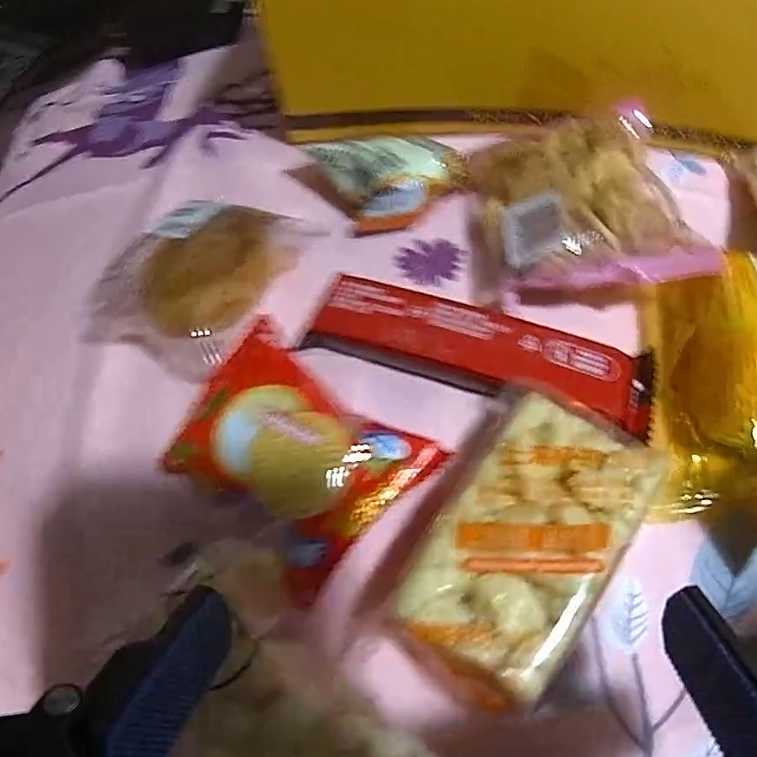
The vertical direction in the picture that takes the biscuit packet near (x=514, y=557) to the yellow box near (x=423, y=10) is up.
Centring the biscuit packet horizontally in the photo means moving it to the left.
